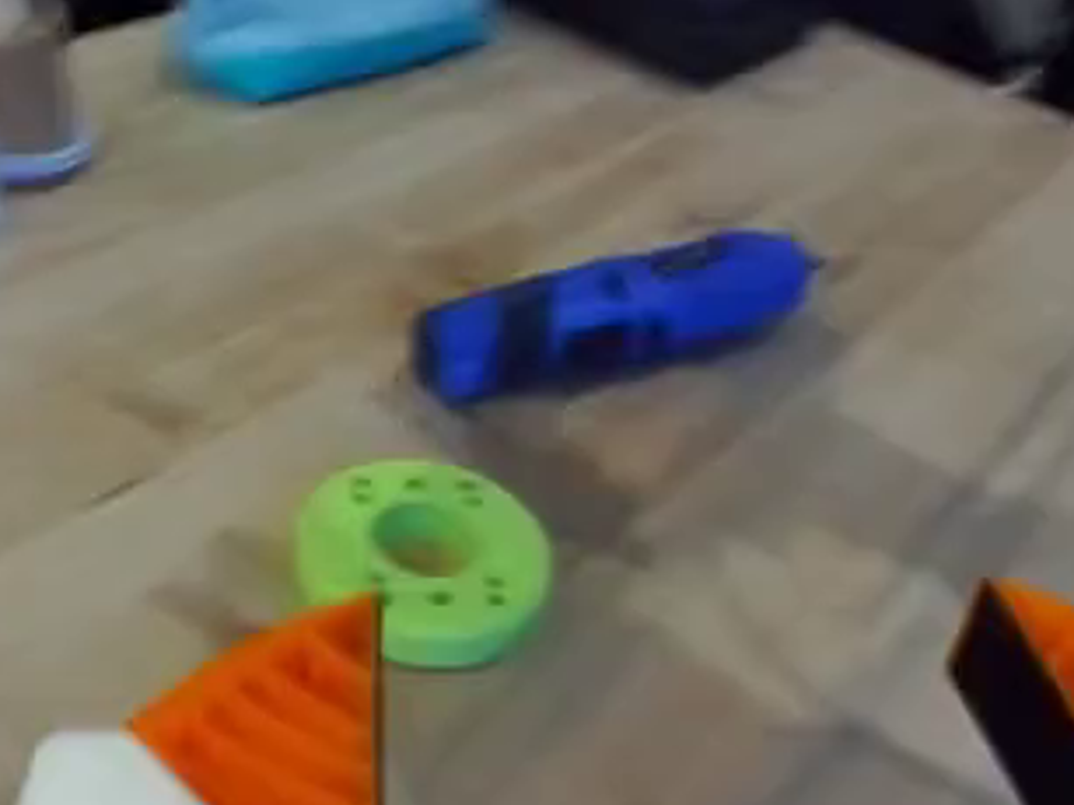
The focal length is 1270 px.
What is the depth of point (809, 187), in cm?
72.0
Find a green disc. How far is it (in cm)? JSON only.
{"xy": [414, 530], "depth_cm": 45.4}
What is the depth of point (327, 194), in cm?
63.8
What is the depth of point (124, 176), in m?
0.626
